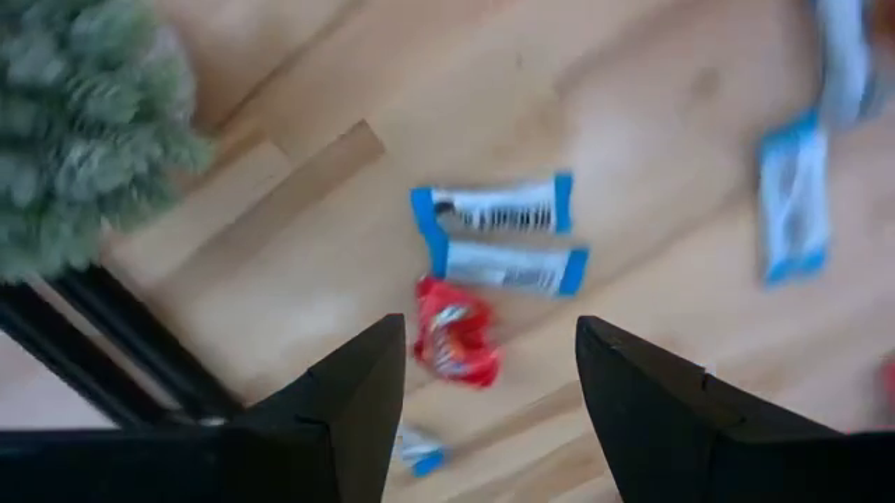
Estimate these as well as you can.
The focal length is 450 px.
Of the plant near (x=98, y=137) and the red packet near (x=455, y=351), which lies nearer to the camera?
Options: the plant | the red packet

the plant

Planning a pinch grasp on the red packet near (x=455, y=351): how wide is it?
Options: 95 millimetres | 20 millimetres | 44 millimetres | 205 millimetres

44 millimetres

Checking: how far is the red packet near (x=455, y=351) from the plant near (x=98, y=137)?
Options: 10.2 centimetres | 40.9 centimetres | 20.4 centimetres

20.4 centimetres

